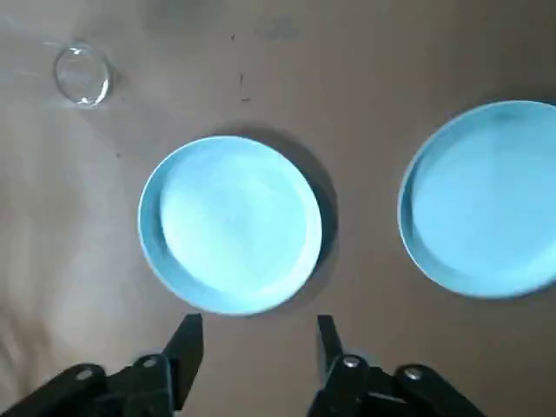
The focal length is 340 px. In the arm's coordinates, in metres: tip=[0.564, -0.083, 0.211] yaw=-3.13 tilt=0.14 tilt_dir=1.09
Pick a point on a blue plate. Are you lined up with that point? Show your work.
Blue plate: pixel (230, 228)
Spot straight below the gripper: (284, 216)
Gap right in the picture ~ -0.058 m
Gap up in the picture ~ -0.014 m
Picture right, in the arm's axes = (cos(yaw), sin(yaw)) = (cos(-3.13), sin(-3.13)) = (-1.000, -0.012)
Picture up, in the arm's axes = (-sin(yaw), cos(yaw)) = (0.012, -1.000)
Move = gap right * picture right + gap up * picture up = -0.058 * (-1.000, -0.012) + (-0.014) * (0.012, -1.000) = (0.058, 0.015) m
Target = tip + move = (0.564, -0.083) + (0.058, 0.015) = (0.622, -0.068) m
Distance to move = sqrt(0.058**2 + 0.015**2) = 0.060 m
Lined up (within 0.02 m)? 0.060 >= 0.02, so no
